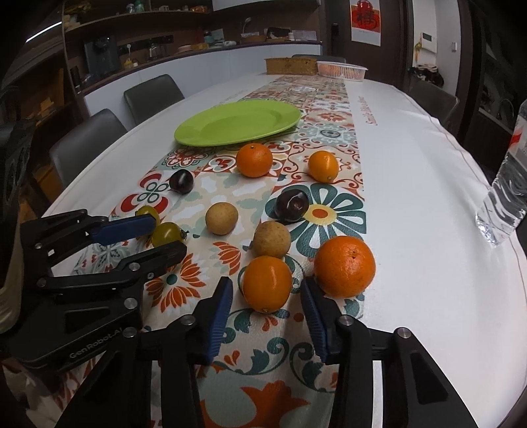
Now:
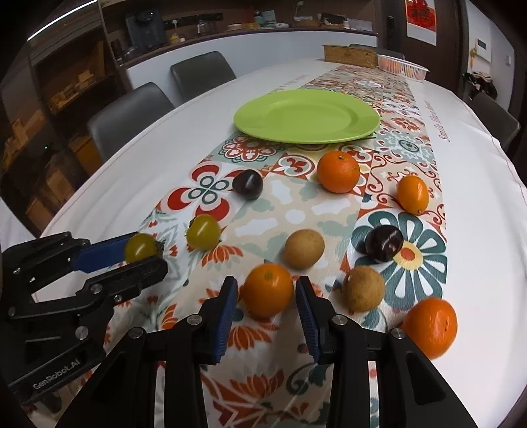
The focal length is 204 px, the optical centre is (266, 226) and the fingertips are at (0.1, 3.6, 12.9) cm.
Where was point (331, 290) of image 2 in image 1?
[248, 249]
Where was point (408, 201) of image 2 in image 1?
[318, 172]
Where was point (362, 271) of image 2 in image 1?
[265, 223]
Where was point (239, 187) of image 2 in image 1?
[174, 185]
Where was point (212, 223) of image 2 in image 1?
[155, 215]
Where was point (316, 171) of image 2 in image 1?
[237, 164]
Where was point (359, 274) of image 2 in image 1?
[261, 226]
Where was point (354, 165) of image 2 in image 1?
[265, 151]
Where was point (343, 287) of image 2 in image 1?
[253, 242]
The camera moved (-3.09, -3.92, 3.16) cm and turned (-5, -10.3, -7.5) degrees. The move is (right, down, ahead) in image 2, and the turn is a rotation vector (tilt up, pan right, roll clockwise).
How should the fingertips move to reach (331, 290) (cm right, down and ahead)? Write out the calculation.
In image 1: (248, 249)
Lens distortion: too large to triangulate
Depth: about 12.8 cm
Right of the camera: about 4.4 cm
Down from the camera: about 4.3 cm
Offset = (right, down, depth) - fingertips = (4.4, 4.3, 12.8) - (0.1, 3.6, 12.9) = (4.3, 0.7, -0.1) cm
Between the fingers? maybe
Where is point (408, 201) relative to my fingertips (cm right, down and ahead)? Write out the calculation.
In image 1: (318, 172)
Lens distortion: large, but it mostly cancels out here
Without the rotation = (318, 172) rotated by (5, 10.3, 7.5) degrees = (370, 159)
Disparity in y = 159 - 201 = -42 px
Pixels from centre = 159 - 226 = -67 px
Depth = (focal length * move down - pixels from centre * move ahead) / disparity = (204 * (-3.92) - (-67) * 3.16) / (-42) = (-799.68 - (-211.72)) / (-42) = -587.96 / (-42) = 14.0 cm
Right of the camera: about 11.9 cm
Down from the camera: about -2.1 cm
Offset = (right, down, depth) - fingertips = (11.9, -2.1, 14.0) - (0.1, 3.6, 12.9) = (11.8, -5.7, 1.1) cm
Between the fingers? no
